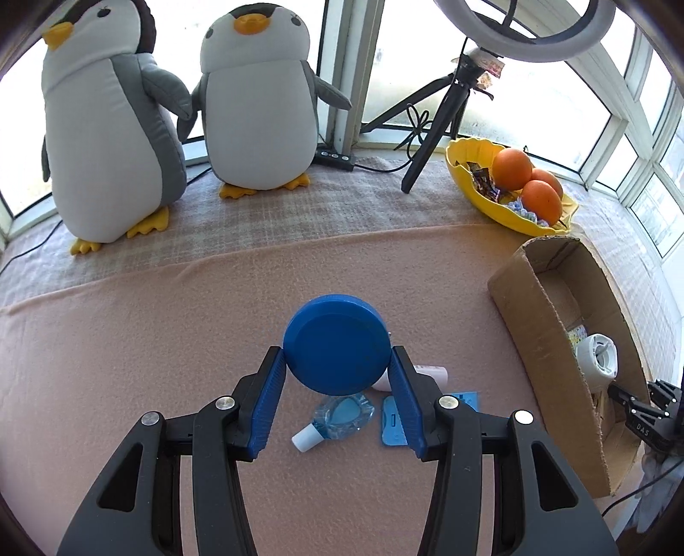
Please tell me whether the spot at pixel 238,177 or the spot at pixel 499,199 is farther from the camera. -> the spot at pixel 499,199
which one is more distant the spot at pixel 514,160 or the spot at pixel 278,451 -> the spot at pixel 514,160
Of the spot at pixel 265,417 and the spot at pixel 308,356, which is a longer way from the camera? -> the spot at pixel 308,356
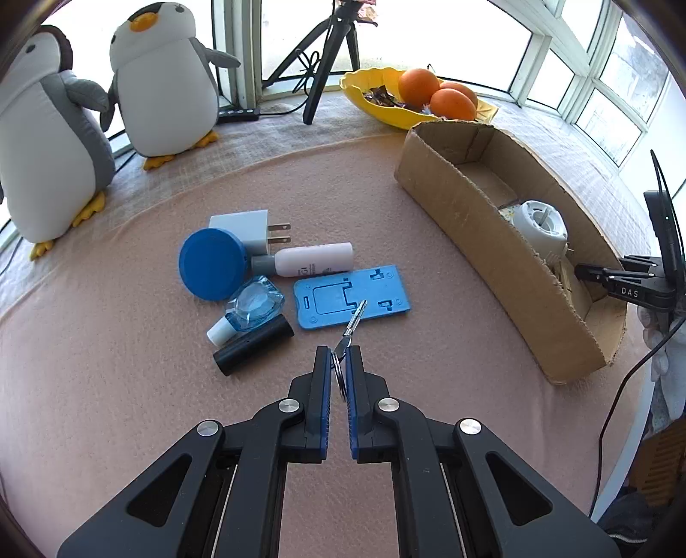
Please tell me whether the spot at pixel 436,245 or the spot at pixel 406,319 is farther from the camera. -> the spot at pixel 436,245
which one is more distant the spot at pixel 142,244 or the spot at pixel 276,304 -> the spot at pixel 142,244
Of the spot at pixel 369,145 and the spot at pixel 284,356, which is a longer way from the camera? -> the spot at pixel 369,145
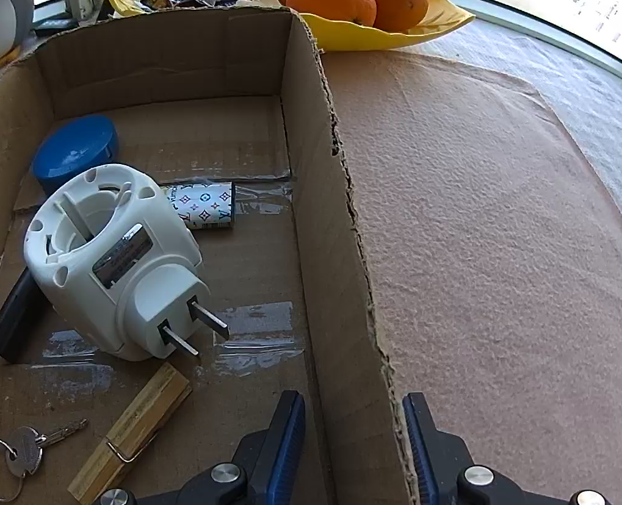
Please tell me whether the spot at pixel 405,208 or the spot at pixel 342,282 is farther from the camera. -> the spot at pixel 405,208
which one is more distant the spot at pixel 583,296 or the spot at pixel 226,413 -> the spot at pixel 583,296
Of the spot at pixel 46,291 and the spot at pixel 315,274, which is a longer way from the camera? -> the spot at pixel 315,274
